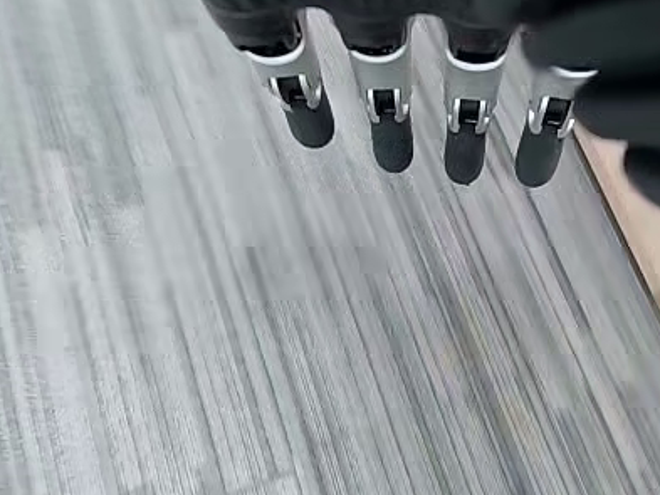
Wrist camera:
How far off is point x=269, y=413 from whoever took this picture? Use centimeters. Tell me briefly. Answer: Its depth is about 58.6 centimetres.
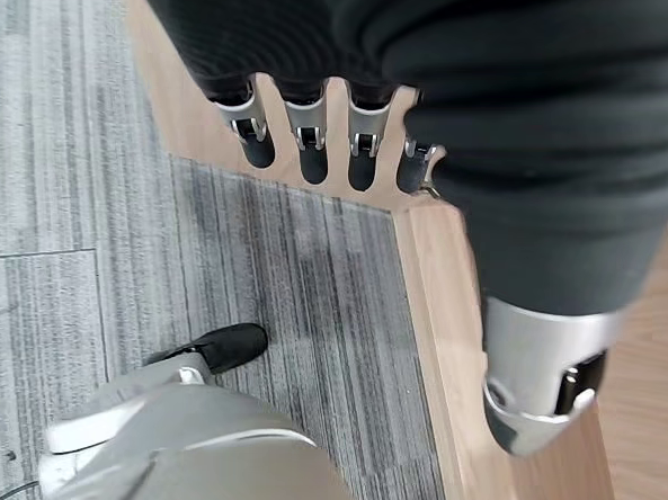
How far off is point x=172, y=434 from whoever took this picture? Use centimeters. Tell me briefly. Answer: Its depth is about 16.5 centimetres.
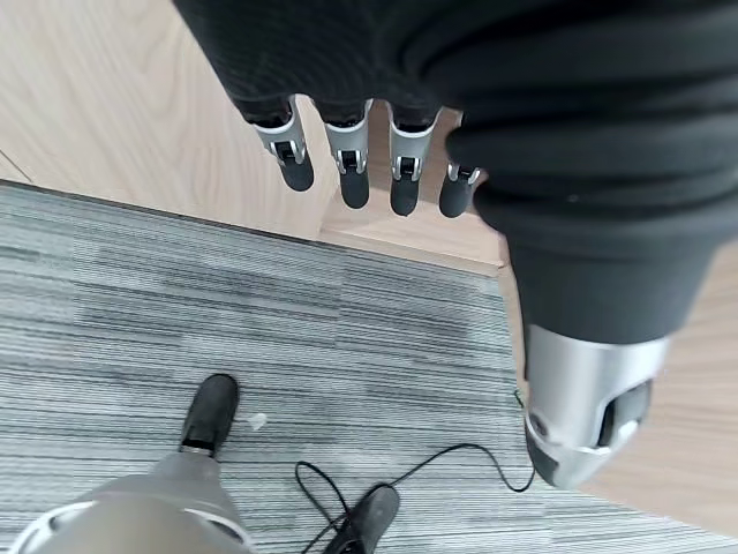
How far off is point x=307, y=346 from whoever took this picture? Use centimeters. Tell me briefly. Answer: Its depth is about 67.4 centimetres.
